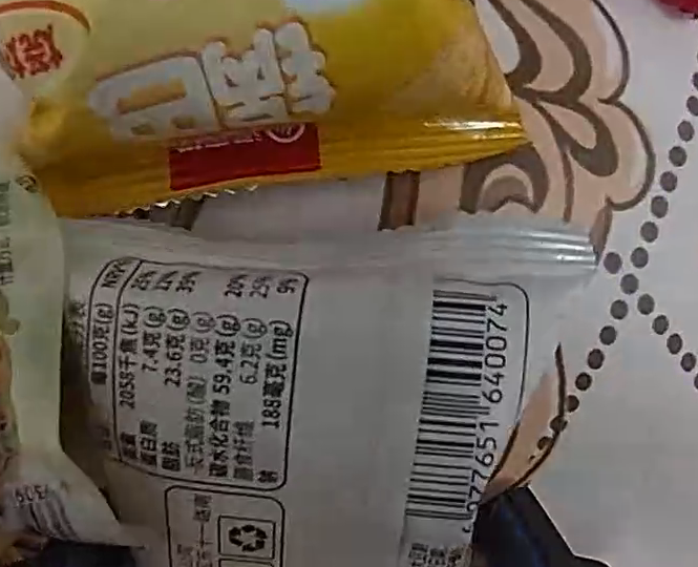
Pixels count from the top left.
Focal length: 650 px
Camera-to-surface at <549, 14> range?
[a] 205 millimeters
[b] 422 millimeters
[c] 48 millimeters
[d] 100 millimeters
d
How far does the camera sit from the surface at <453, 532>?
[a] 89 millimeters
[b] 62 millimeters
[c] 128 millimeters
a
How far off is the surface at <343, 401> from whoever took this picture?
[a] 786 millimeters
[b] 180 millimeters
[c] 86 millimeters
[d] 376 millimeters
c
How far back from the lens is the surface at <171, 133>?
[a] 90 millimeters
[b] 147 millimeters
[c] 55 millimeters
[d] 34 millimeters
a
